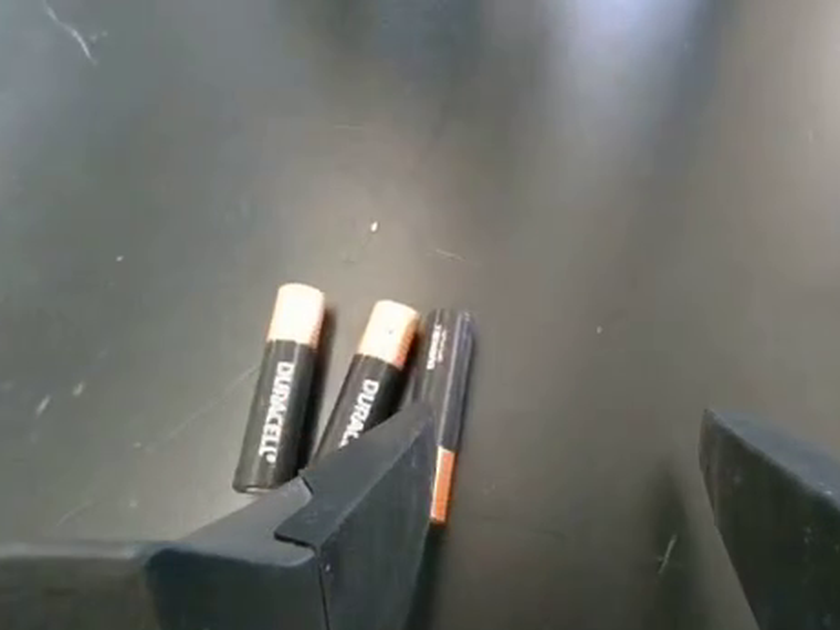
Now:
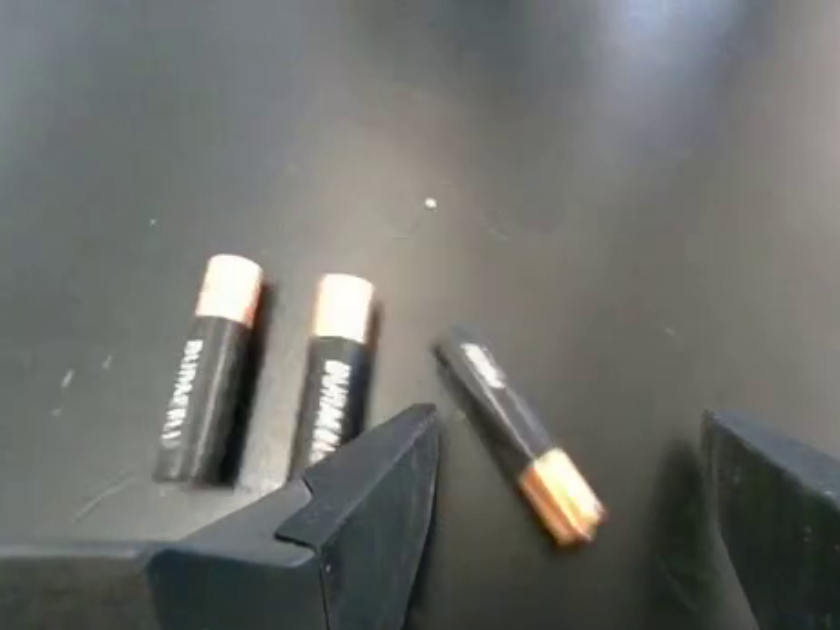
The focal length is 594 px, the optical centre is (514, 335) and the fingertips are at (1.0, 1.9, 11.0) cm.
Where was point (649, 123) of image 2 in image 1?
[607, 135]
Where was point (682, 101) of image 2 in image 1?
[637, 113]
